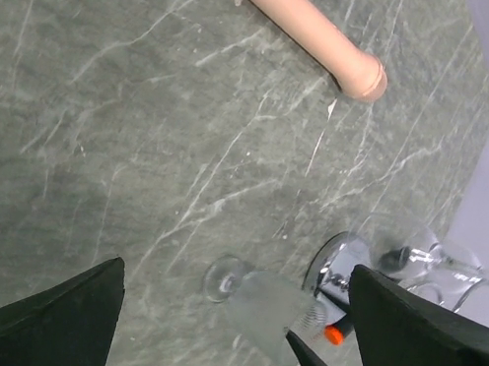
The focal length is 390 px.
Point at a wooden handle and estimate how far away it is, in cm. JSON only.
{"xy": [358, 72], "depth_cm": 40.0}
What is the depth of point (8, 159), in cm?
24.4
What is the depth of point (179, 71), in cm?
30.6
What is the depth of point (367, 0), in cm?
43.7
